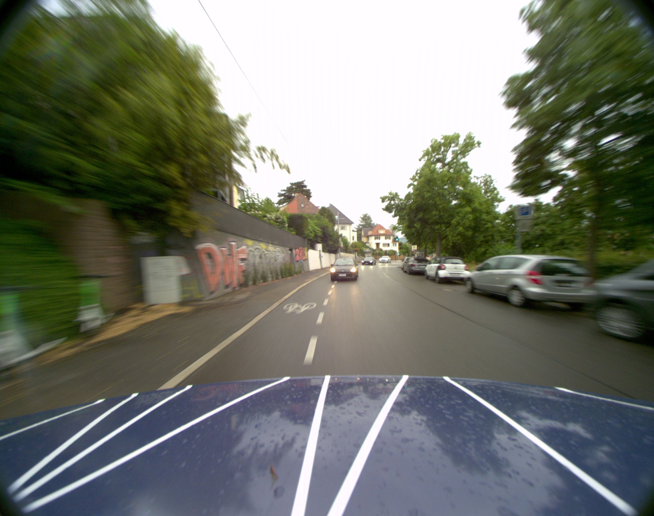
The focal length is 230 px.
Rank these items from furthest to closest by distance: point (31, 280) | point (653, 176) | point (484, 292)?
point (484, 292) → point (653, 176) → point (31, 280)

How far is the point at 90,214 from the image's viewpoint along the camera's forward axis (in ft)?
17.6

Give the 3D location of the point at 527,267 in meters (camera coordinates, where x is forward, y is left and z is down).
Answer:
(6.68, -5.85, 0.30)

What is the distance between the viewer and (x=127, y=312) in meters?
6.55

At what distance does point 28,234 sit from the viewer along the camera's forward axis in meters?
5.13

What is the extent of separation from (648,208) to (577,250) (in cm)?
1008

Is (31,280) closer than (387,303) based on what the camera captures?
Yes

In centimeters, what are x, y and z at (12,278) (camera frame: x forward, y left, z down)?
(386, 525, 35)

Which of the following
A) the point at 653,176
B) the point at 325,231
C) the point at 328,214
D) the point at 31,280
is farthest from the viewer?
the point at 328,214

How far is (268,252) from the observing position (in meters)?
14.0

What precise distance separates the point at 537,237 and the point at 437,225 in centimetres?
676

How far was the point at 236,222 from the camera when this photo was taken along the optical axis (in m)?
10.3

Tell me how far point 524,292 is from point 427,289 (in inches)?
170

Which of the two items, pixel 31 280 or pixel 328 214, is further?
pixel 328 214

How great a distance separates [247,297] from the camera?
29.2ft

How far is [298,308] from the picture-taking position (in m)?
7.63

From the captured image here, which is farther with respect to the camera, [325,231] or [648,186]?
[325,231]

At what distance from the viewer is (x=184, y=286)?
23.9 feet

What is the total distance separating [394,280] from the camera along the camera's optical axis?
14050mm

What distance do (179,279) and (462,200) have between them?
791 inches

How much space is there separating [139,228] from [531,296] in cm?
1132

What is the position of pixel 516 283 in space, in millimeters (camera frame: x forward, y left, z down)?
(6814, -5626, 769)

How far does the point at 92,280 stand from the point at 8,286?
1.64 meters
